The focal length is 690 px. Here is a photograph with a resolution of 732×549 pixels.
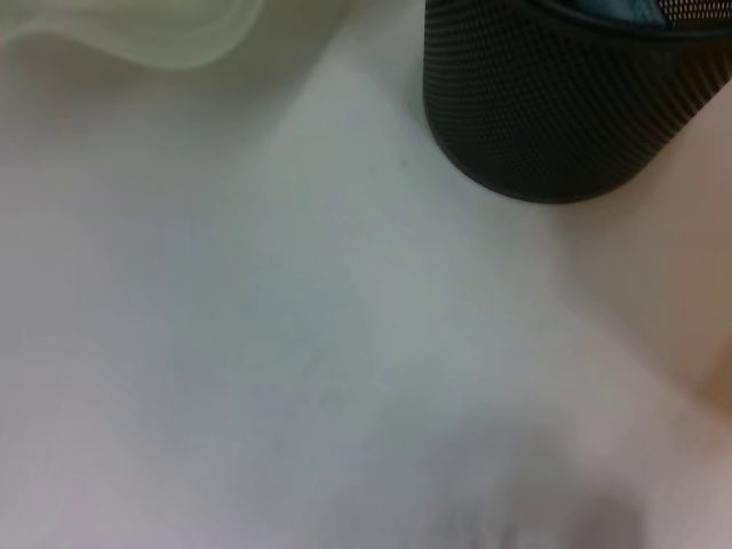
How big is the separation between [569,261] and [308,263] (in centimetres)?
8.0

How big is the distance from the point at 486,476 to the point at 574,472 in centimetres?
2.5

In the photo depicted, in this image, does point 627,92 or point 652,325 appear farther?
point 652,325

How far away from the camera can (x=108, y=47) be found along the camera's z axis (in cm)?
23.4

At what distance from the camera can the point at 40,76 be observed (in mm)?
234

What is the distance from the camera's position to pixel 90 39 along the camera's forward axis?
0.235 meters

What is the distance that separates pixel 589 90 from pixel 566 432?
0.105 m

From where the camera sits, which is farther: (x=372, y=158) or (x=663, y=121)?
(x=372, y=158)

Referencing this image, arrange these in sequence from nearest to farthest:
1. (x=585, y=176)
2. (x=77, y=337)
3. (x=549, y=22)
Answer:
(x=549, y=22), (x=585, y=176), (x=77, y=337)

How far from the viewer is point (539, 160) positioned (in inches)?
7.16

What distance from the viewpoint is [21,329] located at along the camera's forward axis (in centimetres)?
21.9

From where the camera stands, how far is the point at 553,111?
0.502 feet

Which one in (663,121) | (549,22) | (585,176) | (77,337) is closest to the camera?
(549,22)

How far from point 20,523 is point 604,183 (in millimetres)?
199

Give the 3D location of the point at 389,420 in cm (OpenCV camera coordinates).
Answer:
(0.5, 4.3, 20.7)

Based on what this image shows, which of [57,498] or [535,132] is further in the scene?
[57,498]

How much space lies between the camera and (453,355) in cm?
20.9

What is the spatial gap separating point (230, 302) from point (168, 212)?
0.036 meters

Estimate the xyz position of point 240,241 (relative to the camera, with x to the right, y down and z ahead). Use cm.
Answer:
(-4.2, -1.1, 21.9)

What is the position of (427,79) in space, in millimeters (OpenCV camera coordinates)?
(16, -57, 203)

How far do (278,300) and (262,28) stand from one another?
92mm

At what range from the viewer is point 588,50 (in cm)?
12.5

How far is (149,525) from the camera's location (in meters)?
0.206
